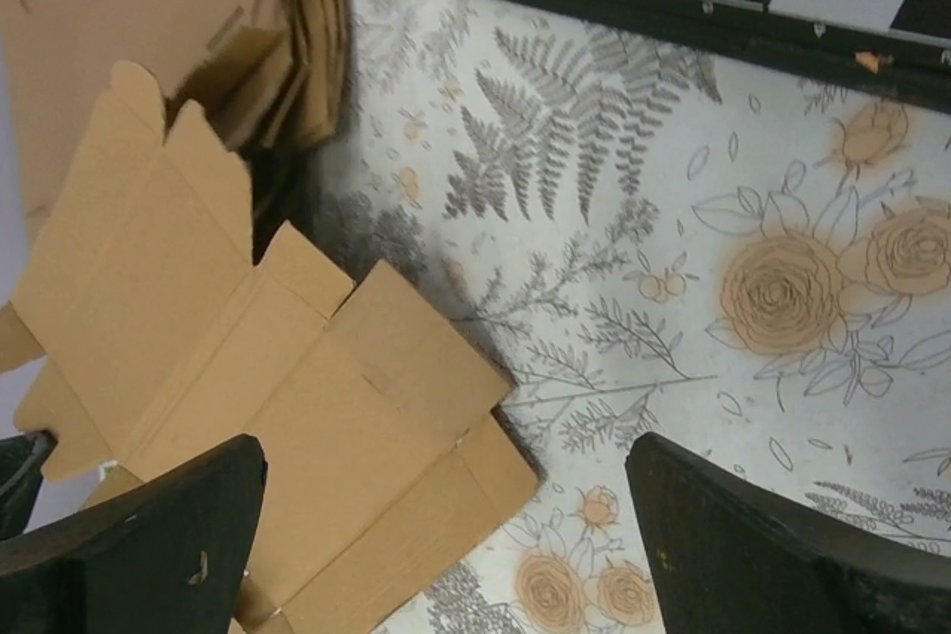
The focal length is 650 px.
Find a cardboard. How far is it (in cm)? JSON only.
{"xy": [204, 348], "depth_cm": 34.7}
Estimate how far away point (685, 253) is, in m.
0.246
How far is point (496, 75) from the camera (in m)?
0.296
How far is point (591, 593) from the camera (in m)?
0.292
